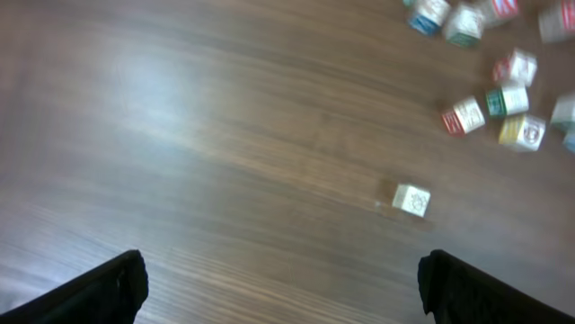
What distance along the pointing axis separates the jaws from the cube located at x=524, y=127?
27.2 centimeters.

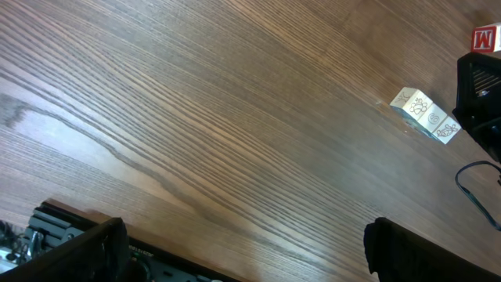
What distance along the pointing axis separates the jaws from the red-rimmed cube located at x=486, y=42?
26.7 centimeters.

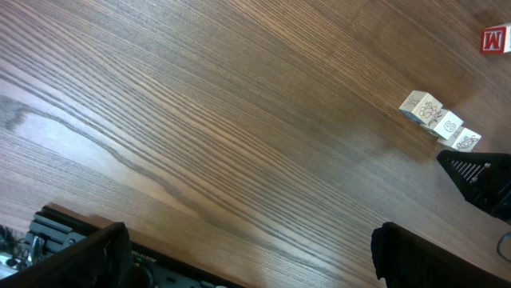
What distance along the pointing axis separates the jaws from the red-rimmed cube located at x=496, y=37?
27.1 centimeters.

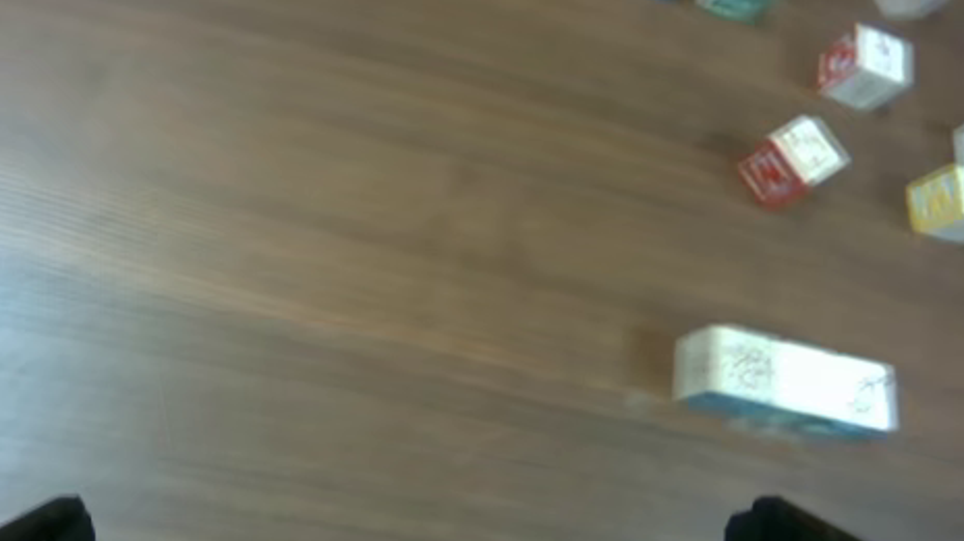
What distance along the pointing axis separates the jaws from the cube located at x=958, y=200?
27.3 centimeters.

